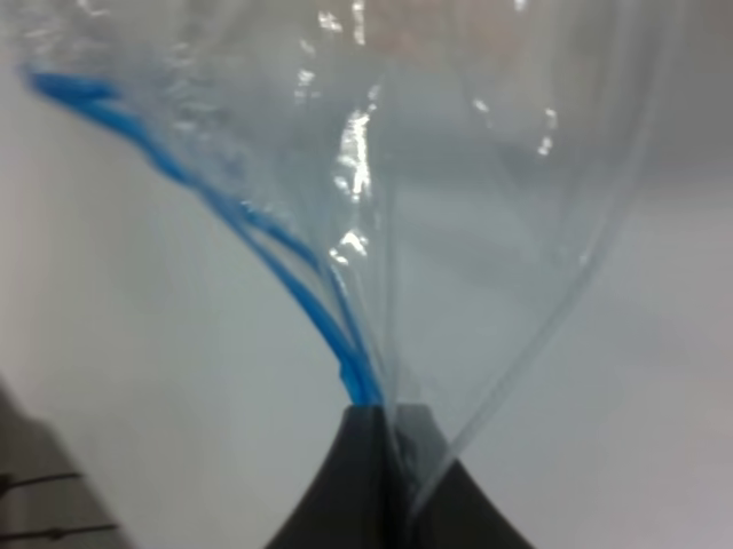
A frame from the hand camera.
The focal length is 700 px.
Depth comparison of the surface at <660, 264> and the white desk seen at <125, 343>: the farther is the white desk seen at <125, 343>.
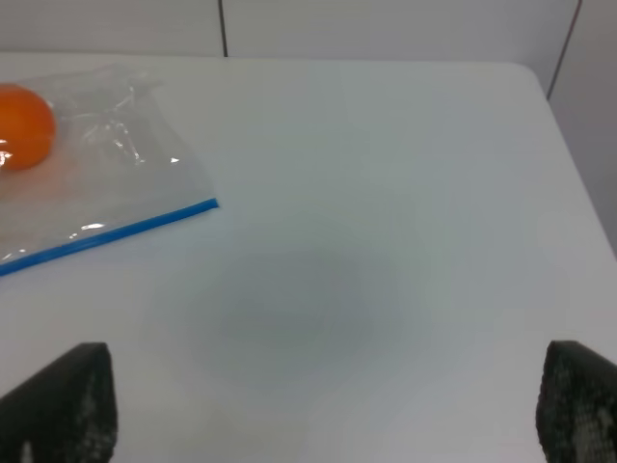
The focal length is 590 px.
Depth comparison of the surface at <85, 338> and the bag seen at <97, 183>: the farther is the bag seen at <97, 183>.
